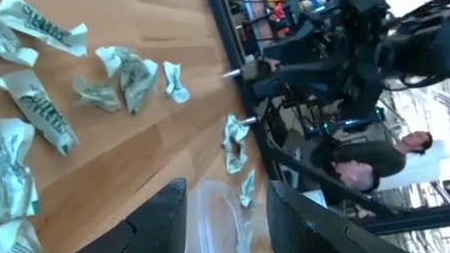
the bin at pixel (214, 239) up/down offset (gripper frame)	18.8 centimetres down
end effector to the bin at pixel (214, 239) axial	23.1 centimetres
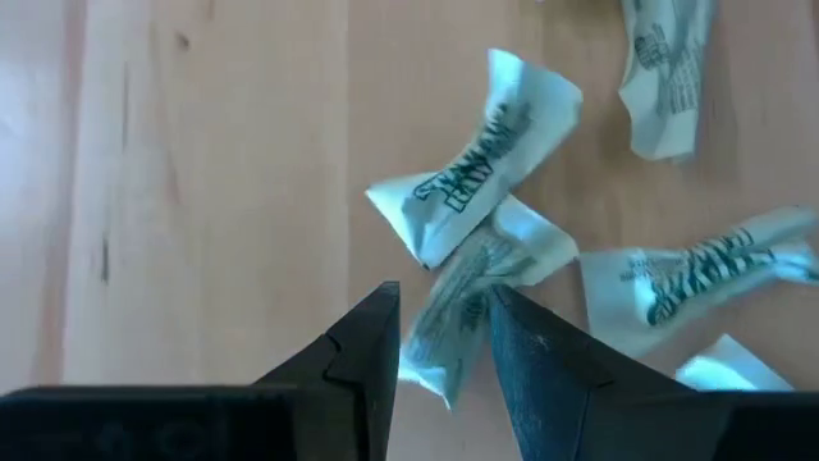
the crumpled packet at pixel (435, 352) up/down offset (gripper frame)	1.1 centimetres down
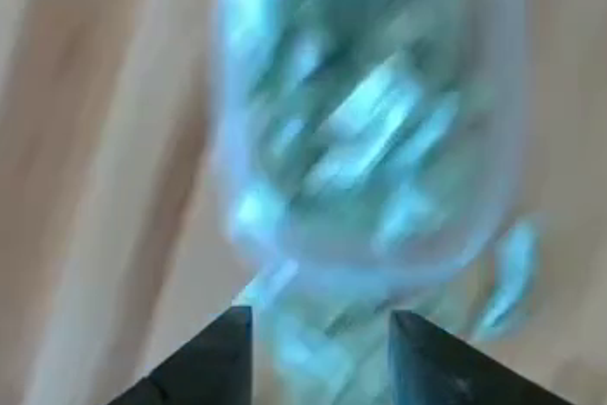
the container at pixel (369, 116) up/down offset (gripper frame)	2.5 centimetres up
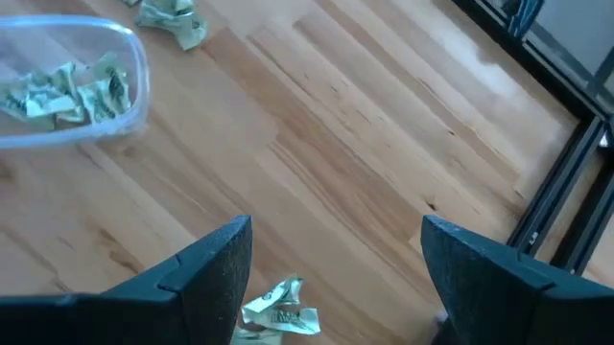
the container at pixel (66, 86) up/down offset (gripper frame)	3.1 centimetres up
